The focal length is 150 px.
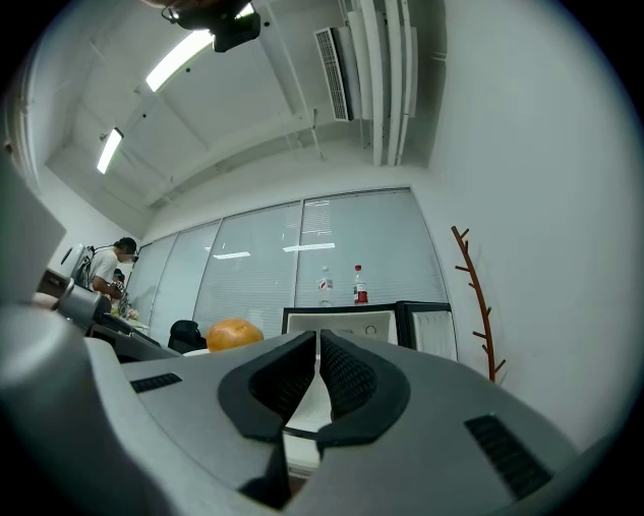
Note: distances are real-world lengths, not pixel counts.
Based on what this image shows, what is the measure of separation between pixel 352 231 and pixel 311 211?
1.448ft

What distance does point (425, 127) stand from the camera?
1104 mm

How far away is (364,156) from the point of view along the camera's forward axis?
1.57 metres

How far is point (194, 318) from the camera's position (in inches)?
45.36

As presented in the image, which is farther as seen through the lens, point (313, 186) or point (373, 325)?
point (313, 186)

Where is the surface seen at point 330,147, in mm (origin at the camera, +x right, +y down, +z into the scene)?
(111, -1493, 1784)

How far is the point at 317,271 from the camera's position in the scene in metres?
1.12

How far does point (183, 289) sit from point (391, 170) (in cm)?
257.8

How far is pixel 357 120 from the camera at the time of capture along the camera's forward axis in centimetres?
156.4

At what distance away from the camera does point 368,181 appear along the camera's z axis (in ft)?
4.54

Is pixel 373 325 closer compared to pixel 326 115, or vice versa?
pixel 373 325

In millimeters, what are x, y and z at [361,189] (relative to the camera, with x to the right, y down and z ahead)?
(377, -646, 1351)

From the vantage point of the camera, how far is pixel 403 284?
3.164 ft

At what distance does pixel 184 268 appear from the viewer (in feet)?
4.76

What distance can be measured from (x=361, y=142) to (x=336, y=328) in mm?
2019

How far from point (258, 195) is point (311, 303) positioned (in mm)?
1386

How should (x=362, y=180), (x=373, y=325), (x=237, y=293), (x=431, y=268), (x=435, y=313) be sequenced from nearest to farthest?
1. (x=435, y=313)
2. (x=373, y=325)
3. (x=431, y=268)
4. (x=237, y=293)
5. (x=362, y=180)

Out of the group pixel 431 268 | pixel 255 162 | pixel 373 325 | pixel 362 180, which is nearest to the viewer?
pixel 373 325

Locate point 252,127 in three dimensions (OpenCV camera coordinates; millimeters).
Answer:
(-912, -1712, 1535)

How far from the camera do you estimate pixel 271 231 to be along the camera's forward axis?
1.37 m

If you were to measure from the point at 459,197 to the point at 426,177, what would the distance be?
0.47 m

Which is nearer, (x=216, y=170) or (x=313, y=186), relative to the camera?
(x=313, y=186)

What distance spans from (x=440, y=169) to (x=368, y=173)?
71.2cm
